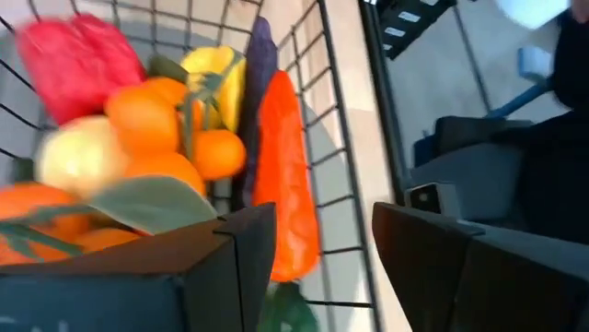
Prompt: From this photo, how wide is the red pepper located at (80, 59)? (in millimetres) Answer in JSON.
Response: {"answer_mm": 60}

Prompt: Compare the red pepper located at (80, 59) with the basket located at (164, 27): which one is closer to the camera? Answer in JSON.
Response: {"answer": "red pepper"}

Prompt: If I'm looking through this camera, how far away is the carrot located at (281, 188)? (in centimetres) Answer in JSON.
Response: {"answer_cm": 17.6}

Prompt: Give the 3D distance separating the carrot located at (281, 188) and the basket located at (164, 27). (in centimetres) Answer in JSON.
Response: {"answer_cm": 23.0}

